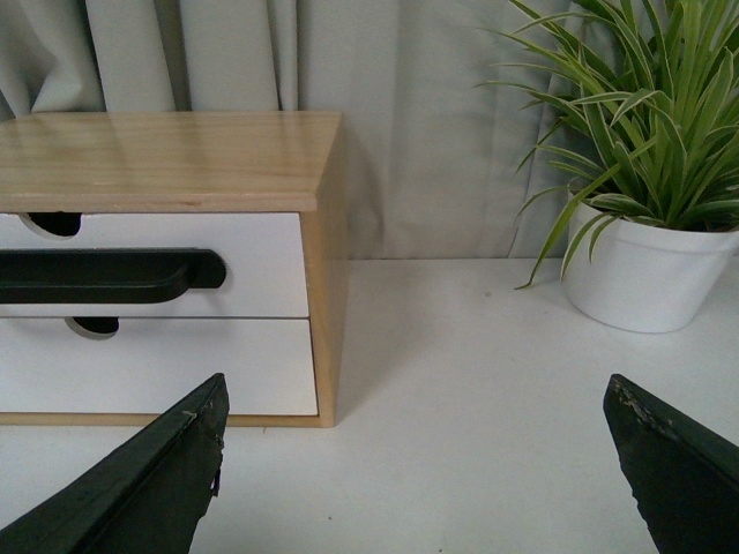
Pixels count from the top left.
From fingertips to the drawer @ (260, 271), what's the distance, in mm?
Approximately 223 mm
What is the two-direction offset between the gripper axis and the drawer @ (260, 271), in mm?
Left by 81 mm; down by 77 mm
